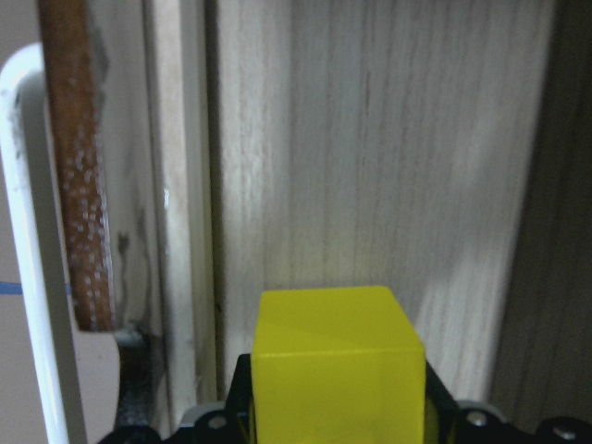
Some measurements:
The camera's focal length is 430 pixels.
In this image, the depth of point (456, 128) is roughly 16 cm.
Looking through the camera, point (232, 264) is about 17 cm away.
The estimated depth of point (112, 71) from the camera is 9 cm.
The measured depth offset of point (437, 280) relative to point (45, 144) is 5 cm.
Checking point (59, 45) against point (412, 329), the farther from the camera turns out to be point (412, 329).
